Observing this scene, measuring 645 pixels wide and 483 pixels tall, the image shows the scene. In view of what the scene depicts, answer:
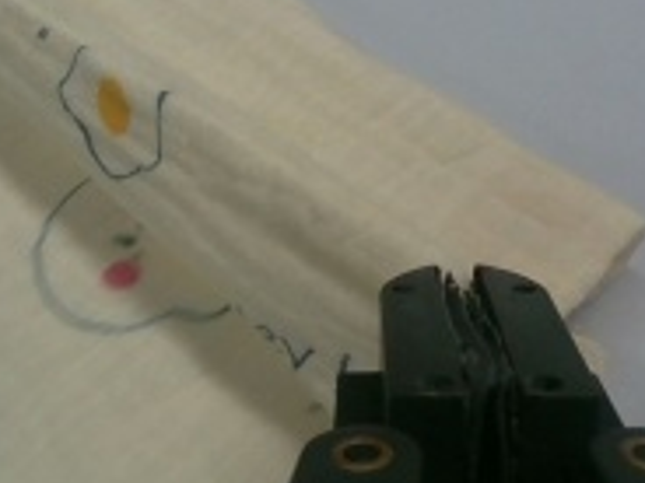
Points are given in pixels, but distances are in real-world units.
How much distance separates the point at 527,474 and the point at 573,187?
115 mm

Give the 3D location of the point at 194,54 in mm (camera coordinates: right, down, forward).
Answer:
(-34, -51, 215)

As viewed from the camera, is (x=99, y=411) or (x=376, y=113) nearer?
(x=99, y=411)

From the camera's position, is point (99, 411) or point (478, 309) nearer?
point (478, 309)

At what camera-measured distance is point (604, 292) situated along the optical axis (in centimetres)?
16.4

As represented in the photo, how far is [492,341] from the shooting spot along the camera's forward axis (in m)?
0.09

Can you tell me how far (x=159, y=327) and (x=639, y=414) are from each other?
104 mm

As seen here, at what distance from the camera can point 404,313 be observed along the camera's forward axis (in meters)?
0.09

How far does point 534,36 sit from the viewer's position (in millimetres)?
213

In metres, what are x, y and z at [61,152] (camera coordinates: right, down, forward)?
(-0.067, -0.023, 0.206)

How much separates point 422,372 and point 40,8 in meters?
0.16

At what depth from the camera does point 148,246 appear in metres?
0.18

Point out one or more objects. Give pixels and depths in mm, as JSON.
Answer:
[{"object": "cloth", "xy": [1, 218], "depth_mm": 197}]

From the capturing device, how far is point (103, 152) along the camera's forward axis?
0.19m

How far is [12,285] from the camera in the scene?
0.18m

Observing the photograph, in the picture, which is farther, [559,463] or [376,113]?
[376,113]

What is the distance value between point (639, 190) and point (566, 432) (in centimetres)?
12.1

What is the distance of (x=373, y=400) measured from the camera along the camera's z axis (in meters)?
0.08
